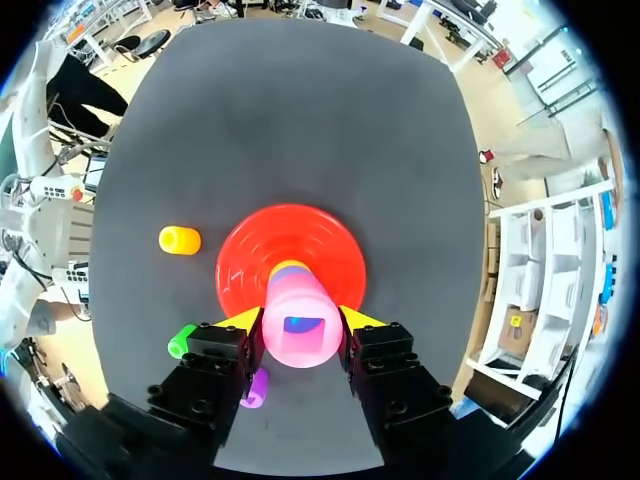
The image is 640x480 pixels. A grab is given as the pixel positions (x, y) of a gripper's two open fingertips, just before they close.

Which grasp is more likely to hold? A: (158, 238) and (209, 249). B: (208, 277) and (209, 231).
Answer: A

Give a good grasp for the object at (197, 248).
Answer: [[182, 263], [185, 219]]

